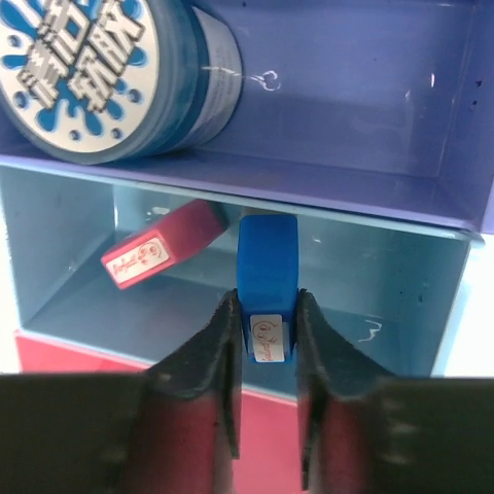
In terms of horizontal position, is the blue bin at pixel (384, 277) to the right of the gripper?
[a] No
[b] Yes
b
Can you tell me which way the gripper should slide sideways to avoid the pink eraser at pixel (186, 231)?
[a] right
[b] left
a
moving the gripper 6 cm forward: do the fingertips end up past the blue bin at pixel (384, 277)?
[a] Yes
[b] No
a
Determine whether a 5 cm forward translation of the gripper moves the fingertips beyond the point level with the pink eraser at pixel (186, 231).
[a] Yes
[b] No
a
